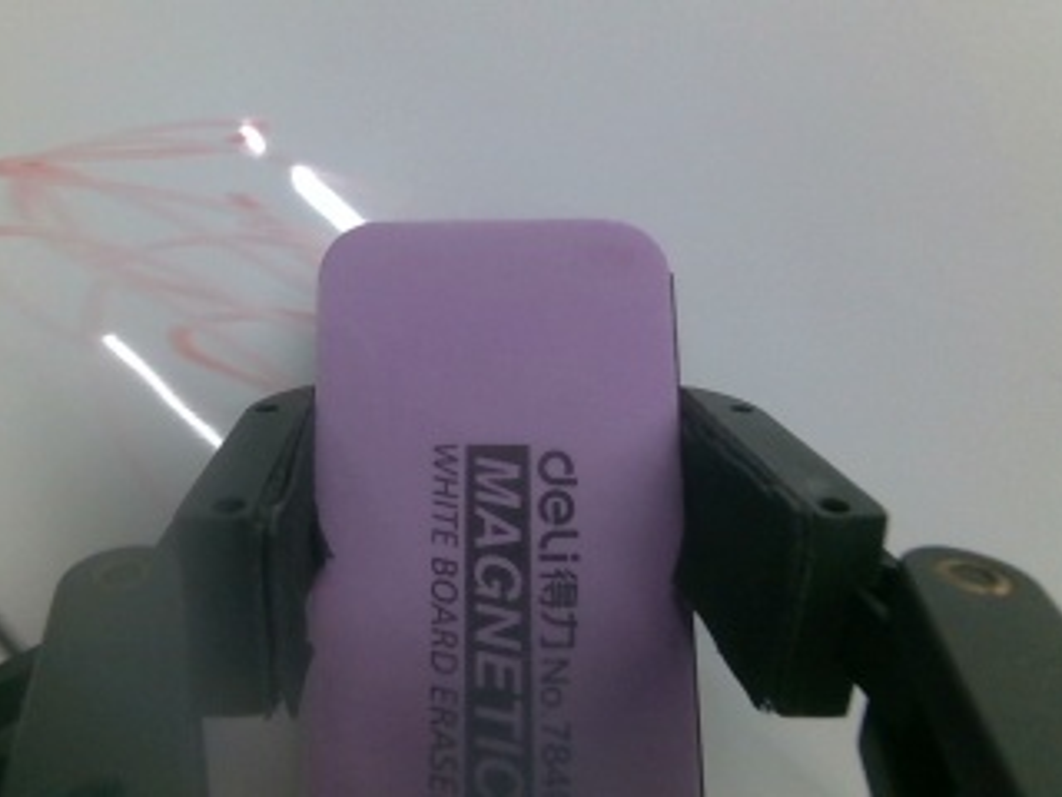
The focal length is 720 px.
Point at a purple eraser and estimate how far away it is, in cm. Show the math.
Pixel: (502, 685)
Opposite edges: (320, 509), (682, 509)
Size in pixels = 682 - 320 = 362 px
True size ≈ 4.3 cm
Depth = focal length · true size / size in pixels = 720 · 4.3 / 362 = 8.6 cm
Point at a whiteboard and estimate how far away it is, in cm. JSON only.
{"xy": [38, 177], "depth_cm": 13.4}
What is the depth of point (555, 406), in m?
0.086
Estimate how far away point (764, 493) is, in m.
0.072
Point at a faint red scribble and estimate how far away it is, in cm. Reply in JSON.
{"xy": [131, 214], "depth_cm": 13.3}
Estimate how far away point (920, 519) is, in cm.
12.1
